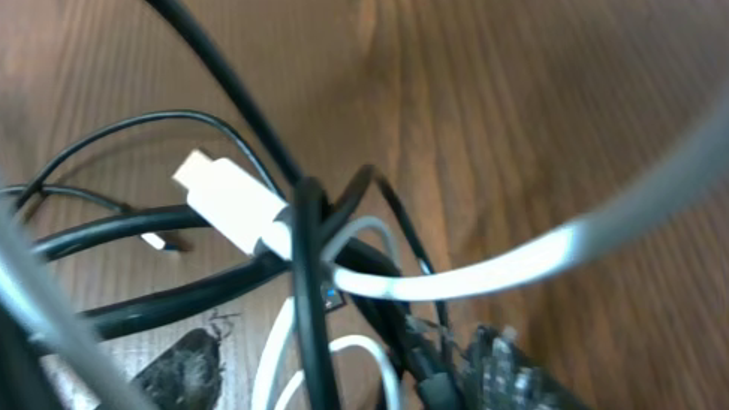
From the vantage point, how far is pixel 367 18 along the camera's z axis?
0.274 metres

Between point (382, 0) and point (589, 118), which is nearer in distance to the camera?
point (589, 118)

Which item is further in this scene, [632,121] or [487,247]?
[632,121]

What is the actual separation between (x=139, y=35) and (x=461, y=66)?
0.189 metres

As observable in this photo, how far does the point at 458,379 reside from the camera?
0.336 feet

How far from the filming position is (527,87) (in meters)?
0.251

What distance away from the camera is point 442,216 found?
226 mm

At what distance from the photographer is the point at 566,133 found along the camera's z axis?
239mm

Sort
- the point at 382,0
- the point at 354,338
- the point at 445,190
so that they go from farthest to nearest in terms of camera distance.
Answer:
the point at 382,0 > the point at 445,190 > the point at 354,338

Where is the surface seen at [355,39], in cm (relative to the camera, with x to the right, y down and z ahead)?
(-0.5, -9.2, 26.8)

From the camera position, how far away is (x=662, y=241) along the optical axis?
0.218 metres

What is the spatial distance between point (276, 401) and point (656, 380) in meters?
0.150

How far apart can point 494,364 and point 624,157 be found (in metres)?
0.190

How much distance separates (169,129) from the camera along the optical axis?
0.252m

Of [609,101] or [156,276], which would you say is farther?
[609,101]

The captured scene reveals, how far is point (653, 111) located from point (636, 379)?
0.413 feet

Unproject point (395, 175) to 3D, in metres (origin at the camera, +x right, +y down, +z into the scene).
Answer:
(0.015, -0.014, 0.235)

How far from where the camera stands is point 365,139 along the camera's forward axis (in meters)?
0.244

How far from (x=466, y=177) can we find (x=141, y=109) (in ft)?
0.581

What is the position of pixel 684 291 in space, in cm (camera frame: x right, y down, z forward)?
(13.1, 3.5, 20.9)

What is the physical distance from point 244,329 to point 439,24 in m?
0.190

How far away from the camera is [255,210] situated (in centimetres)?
10.2

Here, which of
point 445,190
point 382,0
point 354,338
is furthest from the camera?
point 382,0
